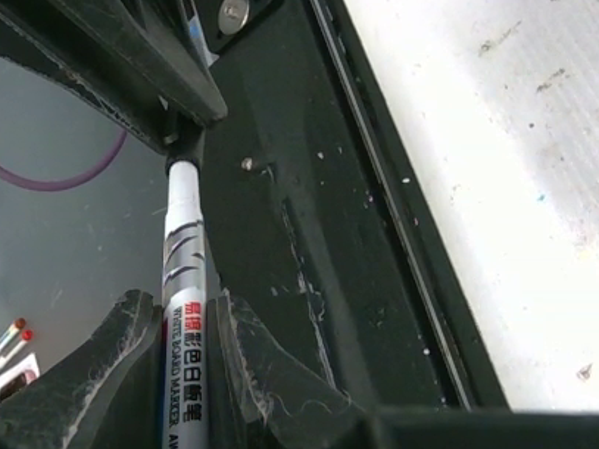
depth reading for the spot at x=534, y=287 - 31 cm.
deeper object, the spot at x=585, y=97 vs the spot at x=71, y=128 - The spot at x=71, y=128.
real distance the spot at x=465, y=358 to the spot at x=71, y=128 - 43 cm.
